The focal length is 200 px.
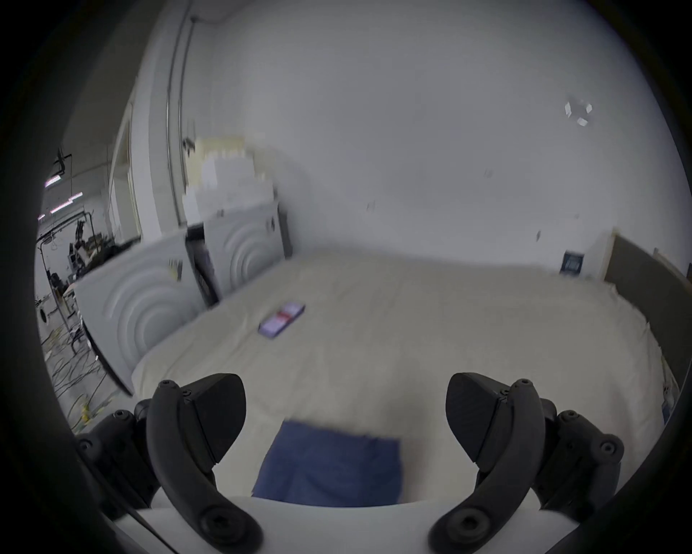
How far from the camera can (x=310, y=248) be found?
4.722ft

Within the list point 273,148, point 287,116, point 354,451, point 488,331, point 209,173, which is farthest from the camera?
point 273,148

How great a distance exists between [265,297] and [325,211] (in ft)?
2.380

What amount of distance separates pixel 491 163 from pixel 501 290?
64.2 centimetres

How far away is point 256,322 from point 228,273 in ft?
1.574

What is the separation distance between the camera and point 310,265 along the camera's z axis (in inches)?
42.52

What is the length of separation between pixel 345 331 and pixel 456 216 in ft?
2.803

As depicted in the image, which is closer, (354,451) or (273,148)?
(354,451)

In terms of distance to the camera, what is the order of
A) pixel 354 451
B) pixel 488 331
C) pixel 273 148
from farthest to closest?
1. pixel 273 148
2. pixel 488 331
3. pixel 354 451

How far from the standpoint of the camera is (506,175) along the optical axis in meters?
0.747

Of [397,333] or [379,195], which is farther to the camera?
[379,195]

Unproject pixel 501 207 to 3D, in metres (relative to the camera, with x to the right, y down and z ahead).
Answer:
(0.816, -0.367, 0.832)

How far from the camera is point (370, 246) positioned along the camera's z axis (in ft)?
4.127

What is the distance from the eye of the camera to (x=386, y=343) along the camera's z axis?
20.84 inches

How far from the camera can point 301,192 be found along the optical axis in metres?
1.290

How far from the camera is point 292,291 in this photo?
2.733 feet

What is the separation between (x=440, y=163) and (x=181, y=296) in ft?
4.831

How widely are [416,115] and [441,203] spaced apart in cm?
50.1

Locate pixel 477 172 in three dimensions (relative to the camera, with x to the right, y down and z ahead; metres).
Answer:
(0.667, -0.537, 0.817)

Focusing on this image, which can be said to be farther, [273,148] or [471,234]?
[273,148]

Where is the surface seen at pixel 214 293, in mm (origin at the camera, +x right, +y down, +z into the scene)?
(-739, 89, 993)

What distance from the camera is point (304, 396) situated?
0.402m

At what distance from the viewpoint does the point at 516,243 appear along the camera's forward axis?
33.95 inches
